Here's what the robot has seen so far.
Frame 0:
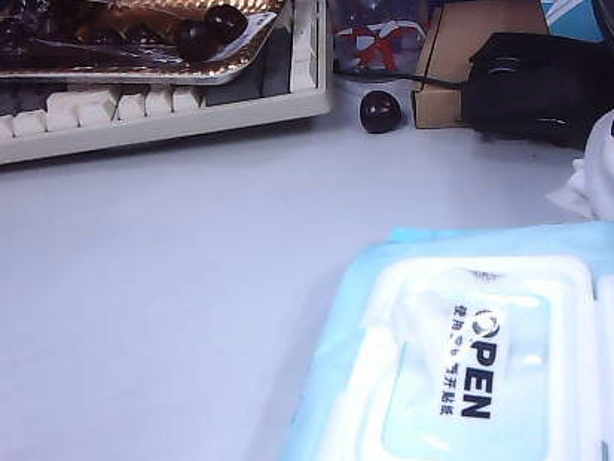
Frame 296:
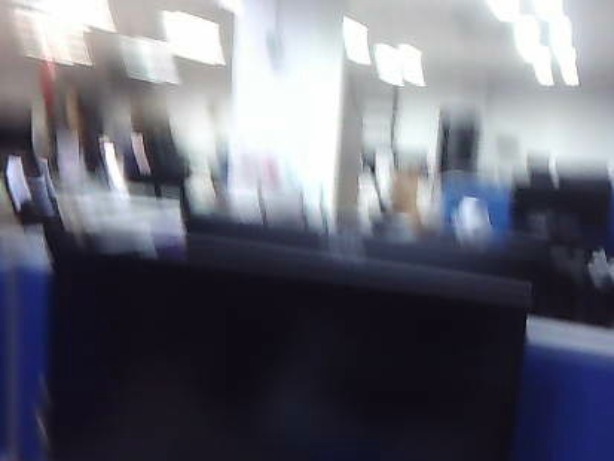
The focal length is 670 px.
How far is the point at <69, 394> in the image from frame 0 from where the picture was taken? approx. 12.2 inches
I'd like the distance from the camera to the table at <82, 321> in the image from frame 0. approx. 13.9 inches
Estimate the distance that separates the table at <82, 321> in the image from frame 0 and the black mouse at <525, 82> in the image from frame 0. approx. 11.0 inches
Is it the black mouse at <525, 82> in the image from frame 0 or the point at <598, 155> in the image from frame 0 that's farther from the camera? the black mouse at <525, 82> in the image from frame 0
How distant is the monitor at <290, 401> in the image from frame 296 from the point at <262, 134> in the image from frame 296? approx. 171.9 inches
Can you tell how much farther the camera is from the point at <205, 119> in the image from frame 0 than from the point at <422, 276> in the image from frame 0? approx. 8.0 inches
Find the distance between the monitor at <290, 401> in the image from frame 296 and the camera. approx. 31.2 inches
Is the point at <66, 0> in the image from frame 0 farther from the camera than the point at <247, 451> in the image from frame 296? nope
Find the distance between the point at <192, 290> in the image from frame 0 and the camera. approx. 14.1 inches
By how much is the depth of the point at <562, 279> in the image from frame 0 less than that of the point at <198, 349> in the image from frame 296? 22.9 inches
